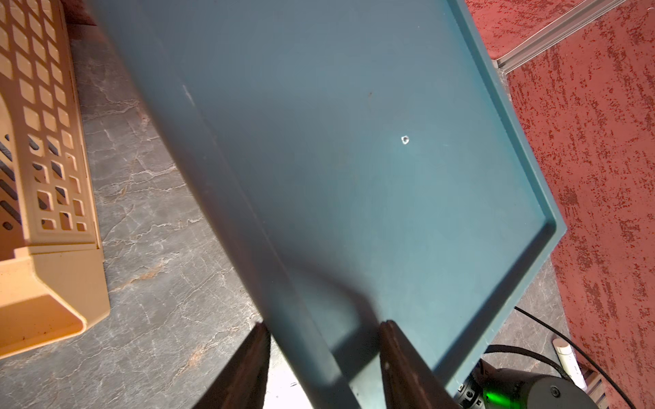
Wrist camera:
nearer to lens (the spot at (465,211) / the spot at (124,89)): the spot at (465,211)
range to the spot at (569,264): 21.8 inches
camera depth of the spot at (338,45): 4.3 inches
camera depth of the spot at (444,239): 4.6 inches
the spot at (124,89)–the spot at (71,201) distance: 5.2 inches
distance the spot at (444,239) to the spot at (569,264): 27.5 inches
range to the spot at (255,299): 2.9 inches
line length the spot at (338,45) to the spot at (465,211): 4.1 inches
